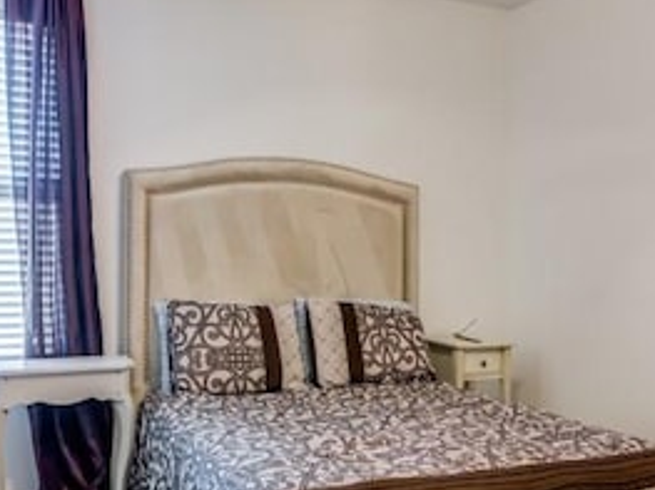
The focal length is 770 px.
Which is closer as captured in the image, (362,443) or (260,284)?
(362,443)

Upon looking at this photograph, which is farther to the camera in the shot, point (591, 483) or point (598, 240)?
point (598, 240)

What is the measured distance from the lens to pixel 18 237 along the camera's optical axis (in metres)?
3.57

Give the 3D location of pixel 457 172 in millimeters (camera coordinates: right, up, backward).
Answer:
(790, 436, -4635)

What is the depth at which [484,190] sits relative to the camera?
185 inches

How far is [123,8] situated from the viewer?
385 centimetres

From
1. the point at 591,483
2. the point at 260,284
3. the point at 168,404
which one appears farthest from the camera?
the point at 260,284

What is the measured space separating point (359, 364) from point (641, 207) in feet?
5.23

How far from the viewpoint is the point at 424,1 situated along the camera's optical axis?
4.55 metres

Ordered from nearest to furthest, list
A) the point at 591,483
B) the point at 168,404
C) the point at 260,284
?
the point at 591,483
the point at 168,404
the point at 260,284

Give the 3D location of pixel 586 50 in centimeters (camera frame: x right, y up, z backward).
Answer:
(142, 106, -416)

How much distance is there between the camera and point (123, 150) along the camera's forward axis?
3831mm

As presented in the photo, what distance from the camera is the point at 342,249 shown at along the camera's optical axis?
4214mm

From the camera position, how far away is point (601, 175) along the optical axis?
159 inches

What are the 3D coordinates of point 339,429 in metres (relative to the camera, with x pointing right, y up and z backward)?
(0.05, -0.67, -2.77)

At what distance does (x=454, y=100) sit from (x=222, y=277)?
181cm

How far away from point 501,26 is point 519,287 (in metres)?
1.63

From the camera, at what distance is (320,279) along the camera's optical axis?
163 inches

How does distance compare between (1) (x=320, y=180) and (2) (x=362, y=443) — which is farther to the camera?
(1) (x=320, y=180)

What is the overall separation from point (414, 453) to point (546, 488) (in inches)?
16.7

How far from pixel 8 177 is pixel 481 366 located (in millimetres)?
2539

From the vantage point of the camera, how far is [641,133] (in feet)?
12.4

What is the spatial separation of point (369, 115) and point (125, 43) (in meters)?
1.38
